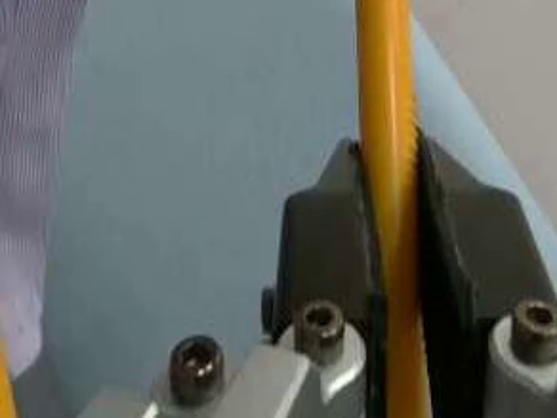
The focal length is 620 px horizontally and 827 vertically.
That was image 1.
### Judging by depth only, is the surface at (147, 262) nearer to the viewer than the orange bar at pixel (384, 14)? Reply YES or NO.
NO

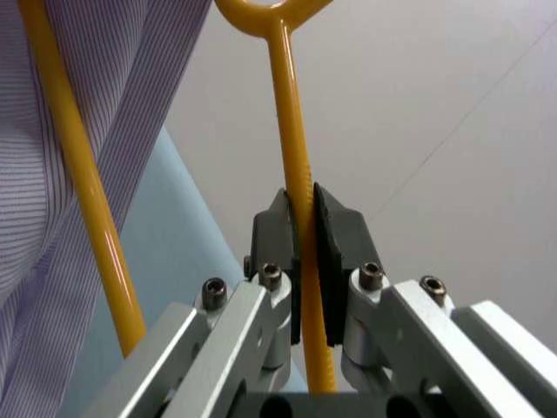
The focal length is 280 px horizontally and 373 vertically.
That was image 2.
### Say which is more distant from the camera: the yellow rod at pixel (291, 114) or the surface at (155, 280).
surface at (155, 280)

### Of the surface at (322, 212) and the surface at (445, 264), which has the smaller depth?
surface at (322, 212)

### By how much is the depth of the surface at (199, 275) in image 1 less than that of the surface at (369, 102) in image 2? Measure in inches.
9.1

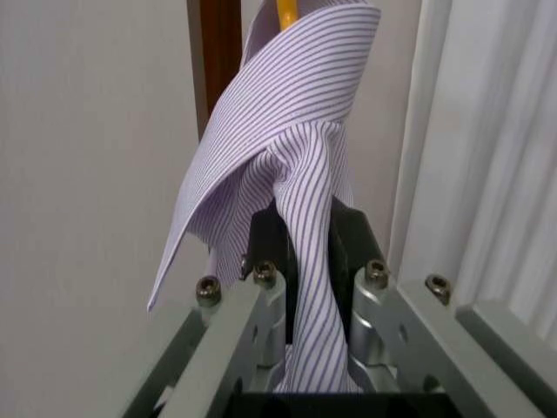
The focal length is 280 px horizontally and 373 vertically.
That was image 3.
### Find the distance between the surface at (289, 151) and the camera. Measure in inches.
4.7

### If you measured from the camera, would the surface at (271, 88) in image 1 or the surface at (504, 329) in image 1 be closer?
surface at (504, 329) in image 1

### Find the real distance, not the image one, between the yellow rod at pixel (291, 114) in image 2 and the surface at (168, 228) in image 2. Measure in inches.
21.1

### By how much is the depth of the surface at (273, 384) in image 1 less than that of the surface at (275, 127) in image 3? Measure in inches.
1.8

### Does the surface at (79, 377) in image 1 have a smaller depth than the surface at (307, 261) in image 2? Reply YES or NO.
NO

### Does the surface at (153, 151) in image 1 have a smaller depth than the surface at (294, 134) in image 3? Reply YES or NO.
NO

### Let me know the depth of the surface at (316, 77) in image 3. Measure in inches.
4.7

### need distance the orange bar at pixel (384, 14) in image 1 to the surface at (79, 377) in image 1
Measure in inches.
18.6

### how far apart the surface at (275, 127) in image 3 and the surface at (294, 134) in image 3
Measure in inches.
0.4

